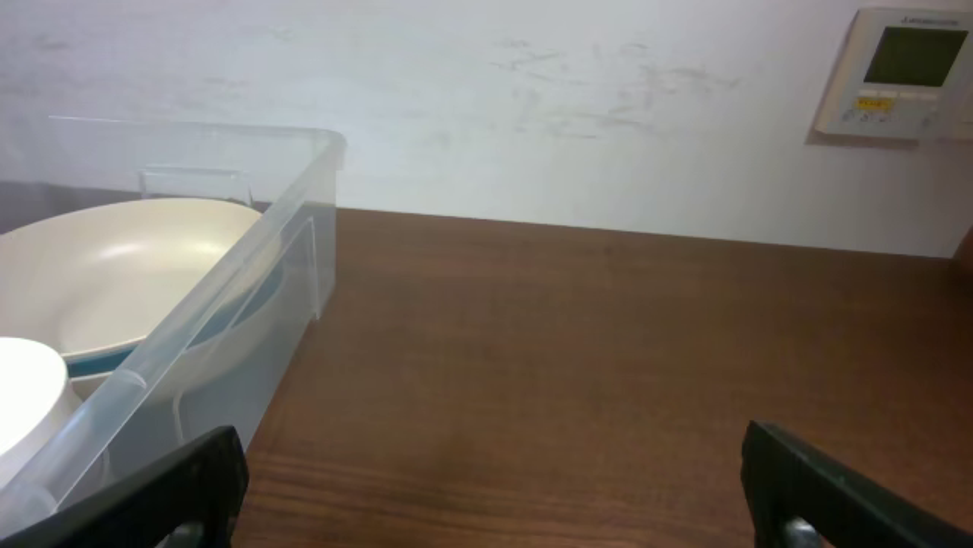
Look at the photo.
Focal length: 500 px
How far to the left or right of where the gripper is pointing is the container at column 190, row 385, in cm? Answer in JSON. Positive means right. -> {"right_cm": -12.7}
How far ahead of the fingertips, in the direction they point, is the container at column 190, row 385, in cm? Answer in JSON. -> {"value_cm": 10.0}
